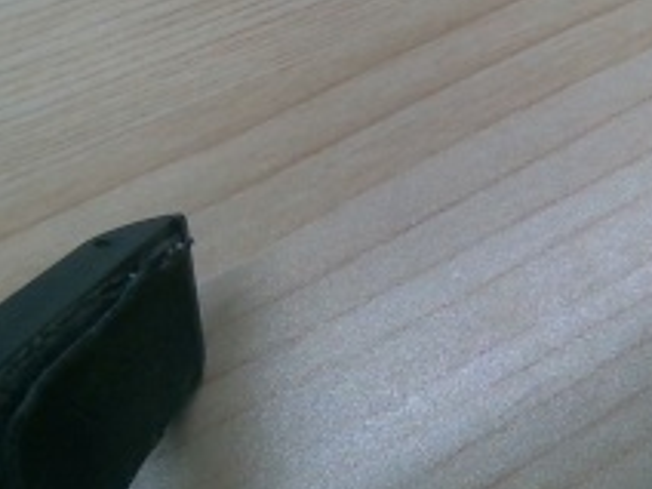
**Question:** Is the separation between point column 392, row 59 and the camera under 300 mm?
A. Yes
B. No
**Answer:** A. Yes

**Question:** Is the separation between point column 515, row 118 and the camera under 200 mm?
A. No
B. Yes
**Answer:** B. Yes

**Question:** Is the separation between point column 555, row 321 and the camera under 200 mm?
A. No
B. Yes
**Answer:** B. Yes

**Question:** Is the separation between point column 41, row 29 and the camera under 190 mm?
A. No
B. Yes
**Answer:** B. Yes

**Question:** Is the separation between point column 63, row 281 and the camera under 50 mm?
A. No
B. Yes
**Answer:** A. No

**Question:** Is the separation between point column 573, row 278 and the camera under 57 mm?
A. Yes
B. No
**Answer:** B. No

